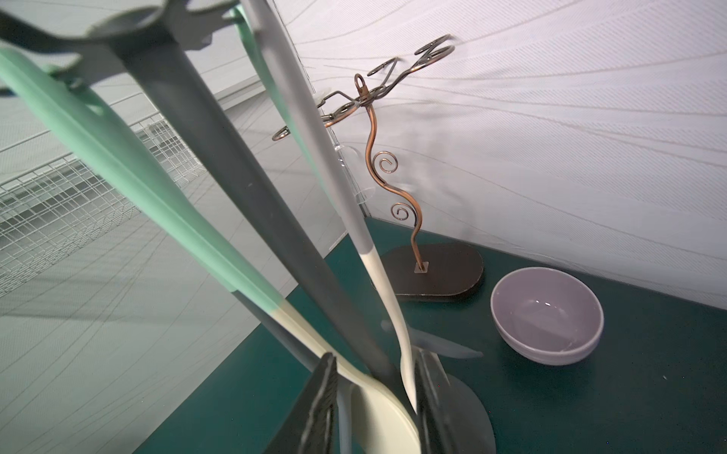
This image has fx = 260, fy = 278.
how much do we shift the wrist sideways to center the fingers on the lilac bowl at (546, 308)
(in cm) 24.1 centimeters right.
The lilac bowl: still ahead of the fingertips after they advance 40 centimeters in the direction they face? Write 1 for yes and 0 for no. 0
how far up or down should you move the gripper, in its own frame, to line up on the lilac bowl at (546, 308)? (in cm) 17.2 centimeters down.
